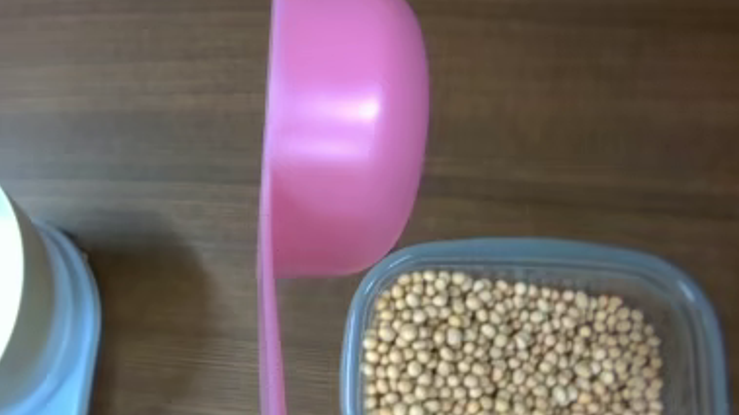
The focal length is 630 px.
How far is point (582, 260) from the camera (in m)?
0.284
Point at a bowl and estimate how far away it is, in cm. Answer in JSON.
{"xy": [537, 262], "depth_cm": 29.3}
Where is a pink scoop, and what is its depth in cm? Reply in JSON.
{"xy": [346, 82], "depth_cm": 11.6}
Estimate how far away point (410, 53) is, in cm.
12.2
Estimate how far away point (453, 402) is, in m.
0.291
